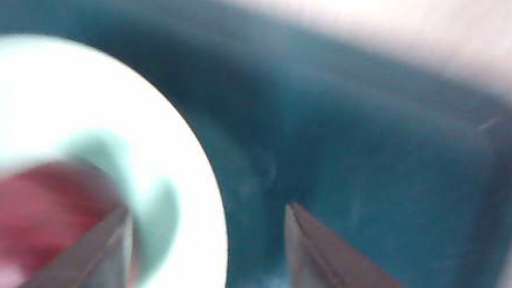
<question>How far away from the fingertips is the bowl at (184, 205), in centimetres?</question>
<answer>About 6.2 cm straight-line.</answer>
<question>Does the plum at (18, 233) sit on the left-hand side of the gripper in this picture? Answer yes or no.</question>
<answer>Yes</answer>
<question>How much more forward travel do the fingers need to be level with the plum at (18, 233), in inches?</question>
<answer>Still 1.7 in.</answer>
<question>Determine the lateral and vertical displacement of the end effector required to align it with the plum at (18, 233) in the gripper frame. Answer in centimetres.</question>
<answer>It's 6.4 cm left and 3.4 cm down.</answer>
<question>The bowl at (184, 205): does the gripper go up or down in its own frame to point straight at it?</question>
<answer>Move down.</answer>
